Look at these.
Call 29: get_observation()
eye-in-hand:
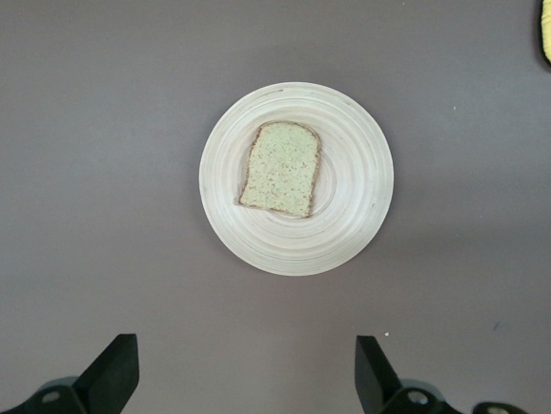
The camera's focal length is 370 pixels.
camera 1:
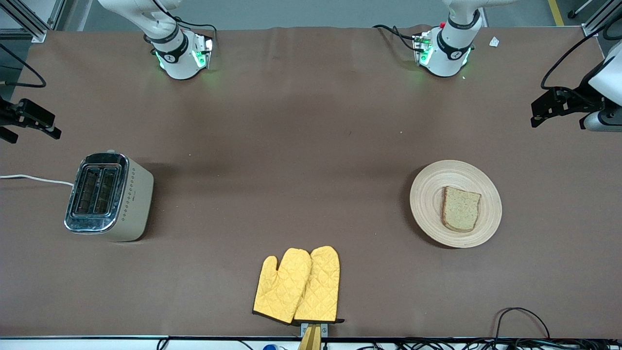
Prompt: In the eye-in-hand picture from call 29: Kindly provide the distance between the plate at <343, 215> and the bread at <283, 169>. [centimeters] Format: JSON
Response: {"value_cm": 12.3}

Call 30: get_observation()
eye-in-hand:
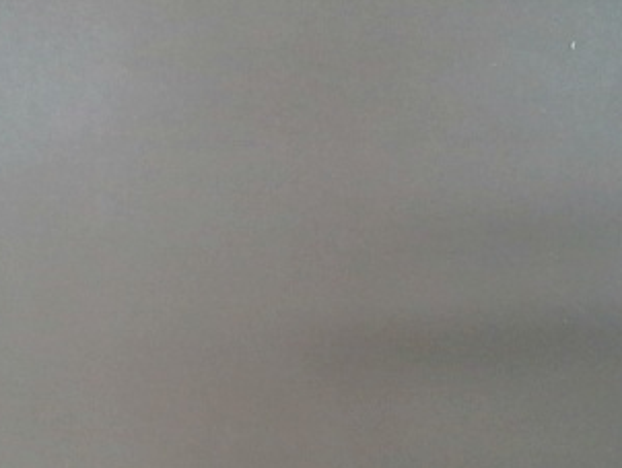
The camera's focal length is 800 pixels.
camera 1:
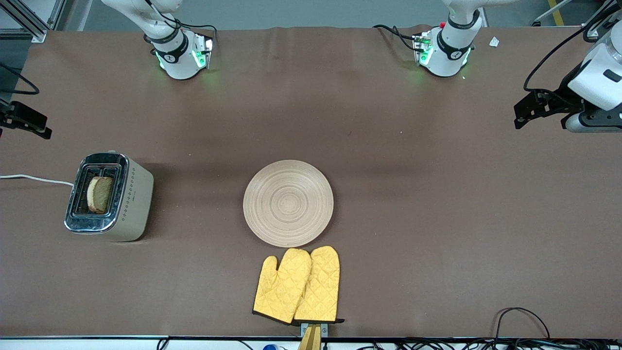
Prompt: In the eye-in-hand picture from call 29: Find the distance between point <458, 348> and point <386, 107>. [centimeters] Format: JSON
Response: {"value_cm": 43.8}

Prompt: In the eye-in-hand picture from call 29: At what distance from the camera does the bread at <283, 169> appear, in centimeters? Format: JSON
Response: {"value_cm": 58.8}

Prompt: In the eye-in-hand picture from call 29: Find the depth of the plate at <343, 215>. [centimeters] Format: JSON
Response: {"value_cm": 60.4}

